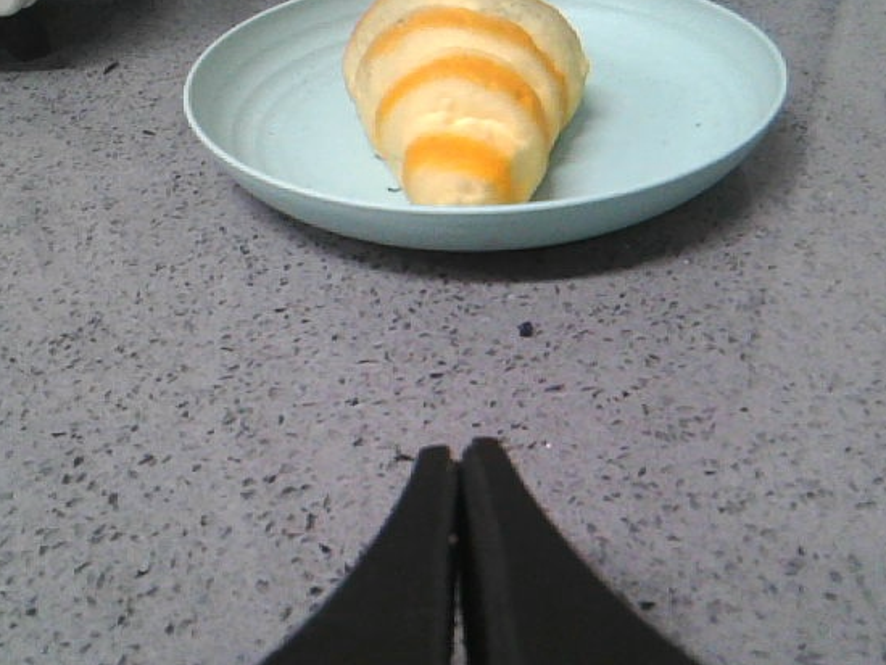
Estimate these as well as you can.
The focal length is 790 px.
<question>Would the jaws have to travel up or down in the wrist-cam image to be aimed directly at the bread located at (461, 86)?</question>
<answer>Up.</answer>
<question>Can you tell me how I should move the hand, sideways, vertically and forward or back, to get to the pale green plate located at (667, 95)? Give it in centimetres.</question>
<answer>7.8 cm right; 3.4 cm up; 20.4 cm forward.</answer>
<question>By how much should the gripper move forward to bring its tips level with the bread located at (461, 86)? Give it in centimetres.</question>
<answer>13.8 cm.</answer>
